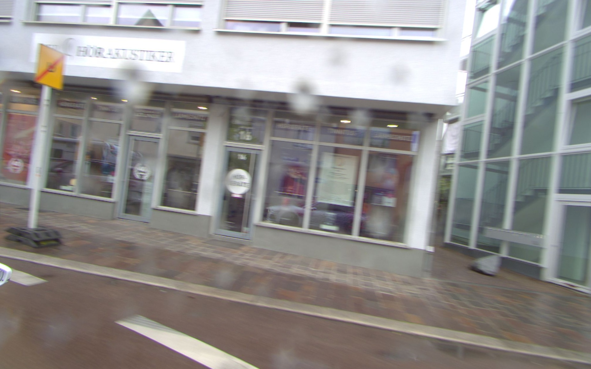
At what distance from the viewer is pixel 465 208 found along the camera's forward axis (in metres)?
13.4

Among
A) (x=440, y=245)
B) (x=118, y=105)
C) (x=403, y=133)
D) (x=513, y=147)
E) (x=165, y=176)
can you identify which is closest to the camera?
(x=403, y=133)

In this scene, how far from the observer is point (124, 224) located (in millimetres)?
7701

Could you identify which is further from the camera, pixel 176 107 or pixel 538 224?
pixel 538 224

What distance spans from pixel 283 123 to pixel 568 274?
9.13 m

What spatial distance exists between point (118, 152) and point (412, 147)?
7.60m

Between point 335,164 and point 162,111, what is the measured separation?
544cm

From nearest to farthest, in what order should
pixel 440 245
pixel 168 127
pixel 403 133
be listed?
pixel 403 133, pixel 168 127, pixel 440 245

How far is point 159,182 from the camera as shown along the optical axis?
7.75 meters

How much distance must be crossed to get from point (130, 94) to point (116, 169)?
188 cm

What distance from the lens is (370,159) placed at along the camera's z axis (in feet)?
32.5

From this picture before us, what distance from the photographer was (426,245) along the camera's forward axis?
659 centimetres

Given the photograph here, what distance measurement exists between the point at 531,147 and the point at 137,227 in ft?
45.5

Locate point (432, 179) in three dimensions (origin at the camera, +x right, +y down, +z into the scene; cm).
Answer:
(298, -28, 666)

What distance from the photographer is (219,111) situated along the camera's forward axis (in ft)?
24.8

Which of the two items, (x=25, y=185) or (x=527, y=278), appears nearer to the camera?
(x=527, y=278)

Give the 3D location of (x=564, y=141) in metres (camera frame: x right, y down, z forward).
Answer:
(7.06, -1.31, 8.01)

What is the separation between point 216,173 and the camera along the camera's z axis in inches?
297

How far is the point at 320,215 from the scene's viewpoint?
35.3 ft

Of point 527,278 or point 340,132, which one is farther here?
point 527,278

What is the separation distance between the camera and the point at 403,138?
681 cm

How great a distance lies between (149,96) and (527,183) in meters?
13.3

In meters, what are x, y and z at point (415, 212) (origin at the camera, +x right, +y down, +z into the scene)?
(2.62, 0.42, 6.71)
